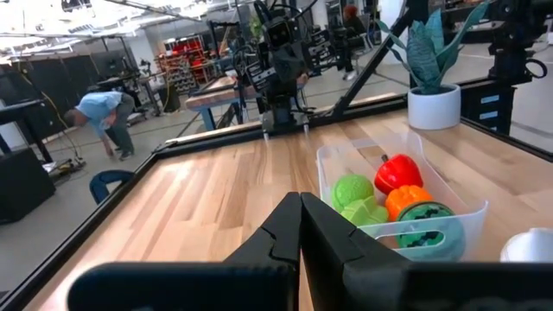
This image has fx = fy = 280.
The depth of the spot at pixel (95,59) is 4.13 m.
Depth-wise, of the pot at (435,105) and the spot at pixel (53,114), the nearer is the pot at (435,105).
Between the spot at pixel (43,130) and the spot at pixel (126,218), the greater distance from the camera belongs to the spot at pixel (43,130).
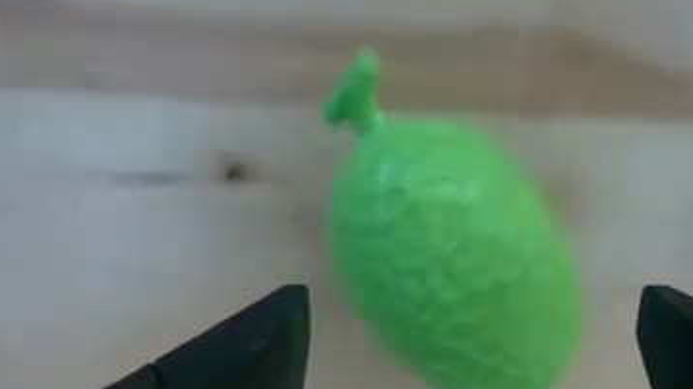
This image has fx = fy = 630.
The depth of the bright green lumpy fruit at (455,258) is 0.13 m.
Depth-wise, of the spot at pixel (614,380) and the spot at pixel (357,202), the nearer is the spot at pixel (357,202).
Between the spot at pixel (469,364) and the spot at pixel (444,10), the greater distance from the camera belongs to the spot at pixel (444,10).
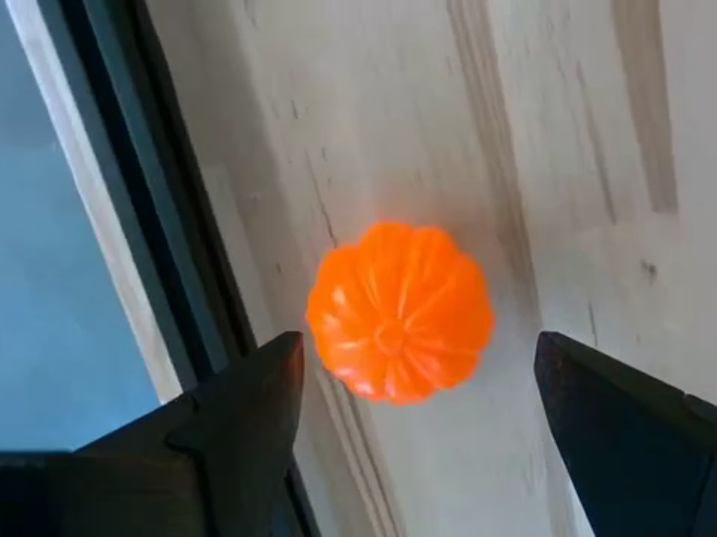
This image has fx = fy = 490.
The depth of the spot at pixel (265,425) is 0.08 m.
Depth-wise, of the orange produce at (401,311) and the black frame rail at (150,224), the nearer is the orange produce.
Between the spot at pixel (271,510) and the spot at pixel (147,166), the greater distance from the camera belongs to the spot at pixel (147,166).
